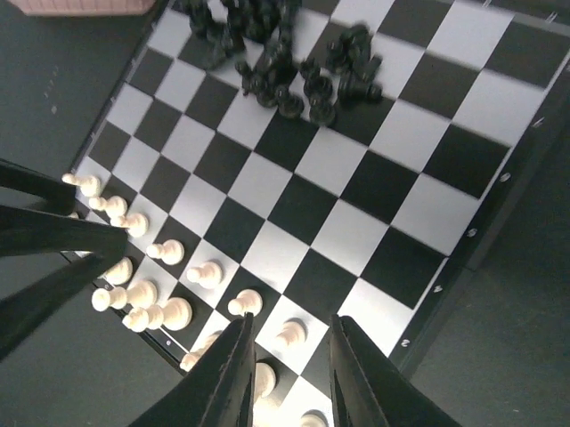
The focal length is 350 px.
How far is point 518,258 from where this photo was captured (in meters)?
0.17

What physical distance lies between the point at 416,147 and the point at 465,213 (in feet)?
0.14

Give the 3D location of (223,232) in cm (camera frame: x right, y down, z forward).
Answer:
(-3.5, 1.1, 21.6)

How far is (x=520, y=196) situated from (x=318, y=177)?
0.10 metres

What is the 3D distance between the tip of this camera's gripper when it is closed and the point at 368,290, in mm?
99

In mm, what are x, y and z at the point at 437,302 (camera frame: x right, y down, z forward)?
(78, 44, 173)

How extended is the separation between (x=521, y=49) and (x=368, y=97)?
0.08m

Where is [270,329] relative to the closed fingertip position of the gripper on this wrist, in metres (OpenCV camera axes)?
(-0.009, 0.032, 0.102)

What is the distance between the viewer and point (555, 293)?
16.8 cm

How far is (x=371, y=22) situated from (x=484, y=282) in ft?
0.53

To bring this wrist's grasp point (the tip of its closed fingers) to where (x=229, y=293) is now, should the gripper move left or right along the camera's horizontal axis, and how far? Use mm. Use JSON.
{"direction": "left", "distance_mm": 34}

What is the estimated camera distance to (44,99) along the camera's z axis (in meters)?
0.32

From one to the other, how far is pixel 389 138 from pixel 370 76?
37 millimetres

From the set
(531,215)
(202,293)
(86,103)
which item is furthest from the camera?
(86,103)

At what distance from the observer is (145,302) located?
22.0cm

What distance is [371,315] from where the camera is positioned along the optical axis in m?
0.18

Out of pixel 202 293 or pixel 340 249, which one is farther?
pixel 202 293

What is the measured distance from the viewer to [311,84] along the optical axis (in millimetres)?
199

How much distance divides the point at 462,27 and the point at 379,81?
51mm

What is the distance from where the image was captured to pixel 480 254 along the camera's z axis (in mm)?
170

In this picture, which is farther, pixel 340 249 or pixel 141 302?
pixel 141 302

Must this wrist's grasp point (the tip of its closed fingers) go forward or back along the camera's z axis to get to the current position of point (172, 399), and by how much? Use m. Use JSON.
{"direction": "back", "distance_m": 0.041}

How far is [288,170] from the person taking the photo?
20.9 cm

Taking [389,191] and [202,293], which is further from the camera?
[202,293]

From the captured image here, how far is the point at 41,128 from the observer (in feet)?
1.02

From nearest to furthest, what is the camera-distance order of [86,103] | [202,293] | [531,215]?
[531,215]
[202,293]
[86,103]

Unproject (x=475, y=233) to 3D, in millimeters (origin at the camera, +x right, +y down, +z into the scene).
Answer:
(96, 9, 171)
